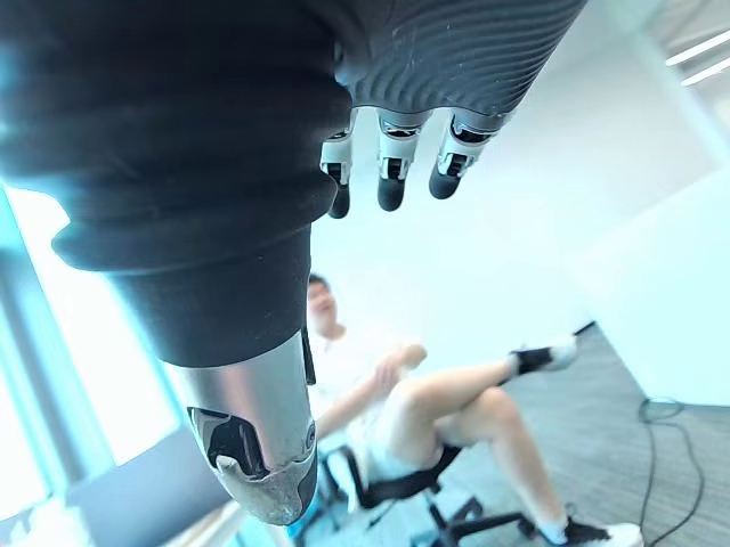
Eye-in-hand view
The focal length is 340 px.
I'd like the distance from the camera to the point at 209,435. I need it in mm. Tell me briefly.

The depth is 79 mm.

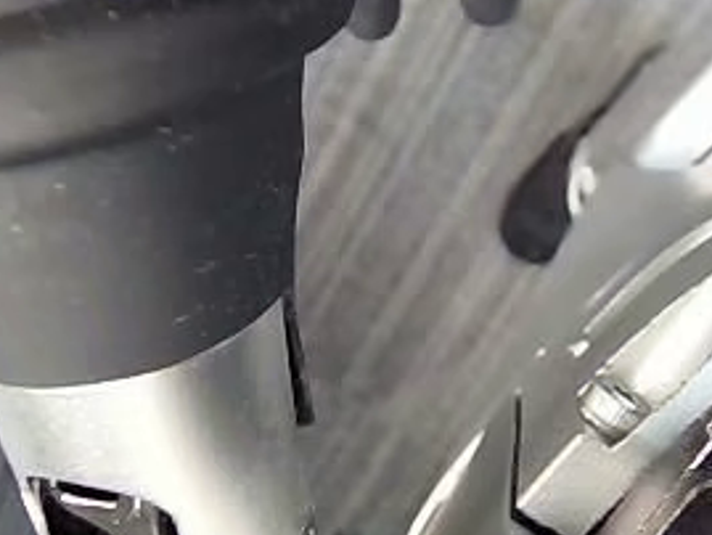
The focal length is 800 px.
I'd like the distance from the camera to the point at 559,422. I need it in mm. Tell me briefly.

The depth is 124 mm.

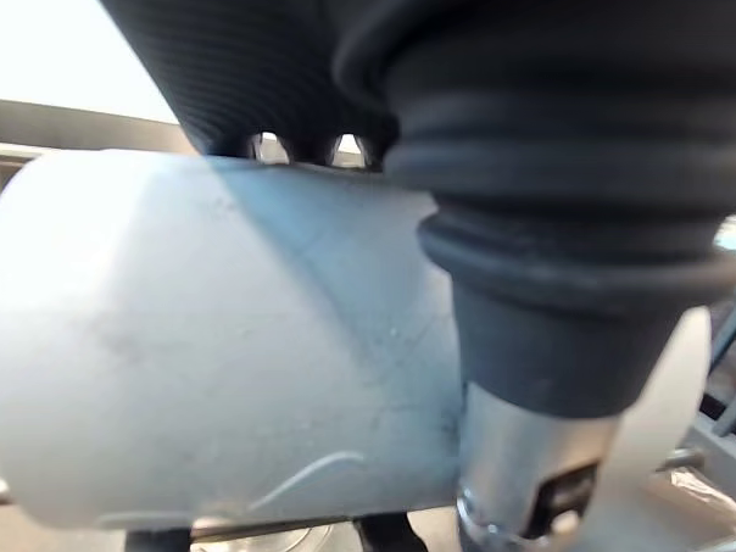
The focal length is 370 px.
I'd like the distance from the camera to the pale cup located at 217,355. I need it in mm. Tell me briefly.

The depth is 71 mm.

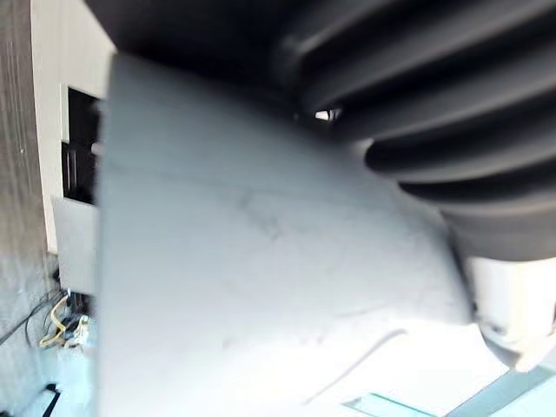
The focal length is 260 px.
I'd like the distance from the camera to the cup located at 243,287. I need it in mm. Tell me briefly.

The depth is 58 mm.

